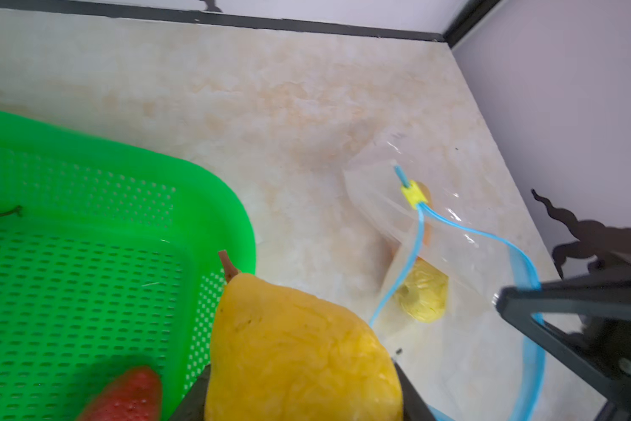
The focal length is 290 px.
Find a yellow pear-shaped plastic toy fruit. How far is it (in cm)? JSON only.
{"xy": [294, 342], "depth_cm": 6.8}
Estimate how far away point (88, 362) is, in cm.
23.4
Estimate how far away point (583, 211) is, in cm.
54.8
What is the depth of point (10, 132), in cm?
18.2
